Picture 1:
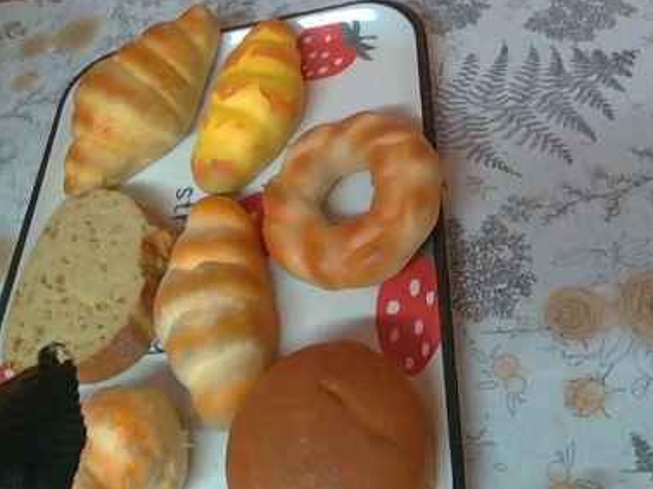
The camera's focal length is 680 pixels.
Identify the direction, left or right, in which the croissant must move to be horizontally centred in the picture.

right

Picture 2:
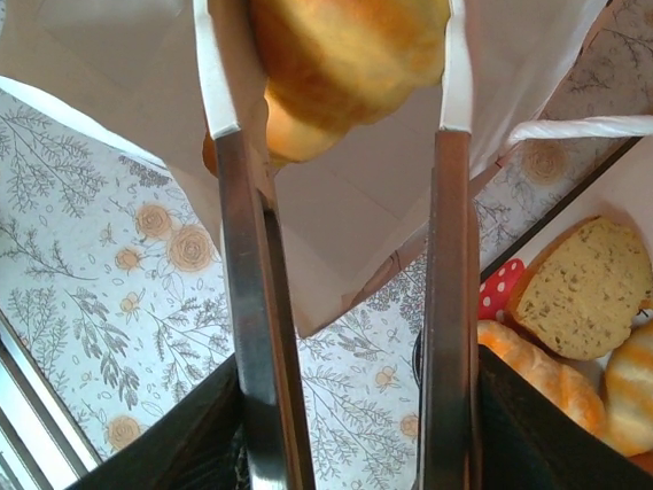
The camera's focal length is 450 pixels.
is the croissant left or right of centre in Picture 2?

right

